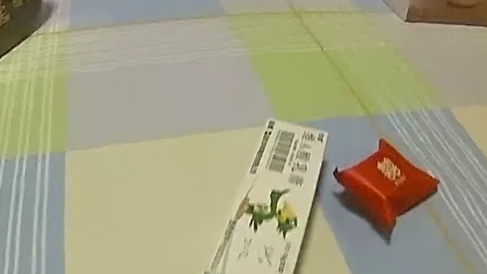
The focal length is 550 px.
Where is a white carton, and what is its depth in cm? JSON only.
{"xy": [255, 262], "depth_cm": 23.5}
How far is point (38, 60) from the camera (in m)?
0.39
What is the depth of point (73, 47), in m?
0.41
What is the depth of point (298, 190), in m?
0.27
